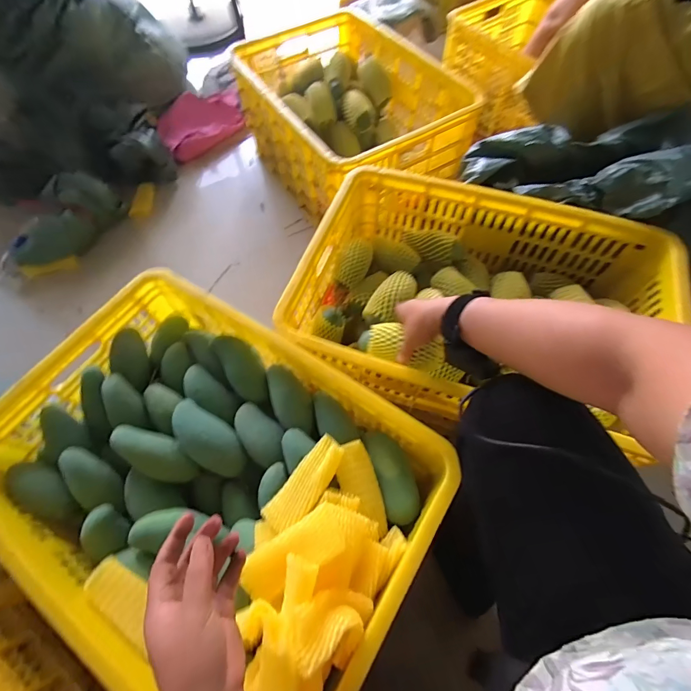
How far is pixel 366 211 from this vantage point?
811 mm

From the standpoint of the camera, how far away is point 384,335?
577 millimetres

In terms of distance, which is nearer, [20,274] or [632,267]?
[632,267]

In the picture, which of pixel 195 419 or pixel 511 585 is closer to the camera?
pixel 511 585

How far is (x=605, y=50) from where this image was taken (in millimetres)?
683

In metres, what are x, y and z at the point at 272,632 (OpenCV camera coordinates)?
(-0.071, 0.277, 0.350)

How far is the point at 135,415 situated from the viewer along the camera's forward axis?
0.566 meters

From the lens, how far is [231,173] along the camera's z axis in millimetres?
2378

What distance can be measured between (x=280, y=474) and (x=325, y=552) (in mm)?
133

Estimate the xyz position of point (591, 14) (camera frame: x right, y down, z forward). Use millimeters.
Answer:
(462, -624, 674)

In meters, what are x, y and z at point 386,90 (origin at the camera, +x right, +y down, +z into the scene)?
(0.119, -0.744, 1.037)

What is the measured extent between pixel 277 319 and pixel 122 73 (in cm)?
122.6

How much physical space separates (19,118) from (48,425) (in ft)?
3.154

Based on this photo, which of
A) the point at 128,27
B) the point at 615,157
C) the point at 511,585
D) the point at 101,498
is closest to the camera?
the point at 511,585

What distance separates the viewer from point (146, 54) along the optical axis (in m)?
1.203

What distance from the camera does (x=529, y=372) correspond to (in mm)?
366

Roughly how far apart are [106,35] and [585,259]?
1.514 meters

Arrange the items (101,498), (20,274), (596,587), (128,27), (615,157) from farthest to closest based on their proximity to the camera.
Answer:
1. (128,27)
2. (20,274)
3. (615,157)
4. (101,498)
5. (596,587)

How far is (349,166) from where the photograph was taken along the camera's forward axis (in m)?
0.755

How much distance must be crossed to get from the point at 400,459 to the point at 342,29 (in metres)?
1.326

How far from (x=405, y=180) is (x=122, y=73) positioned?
1.123 metres

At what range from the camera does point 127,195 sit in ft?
3.616

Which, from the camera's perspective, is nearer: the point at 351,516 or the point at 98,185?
the point at 351,516
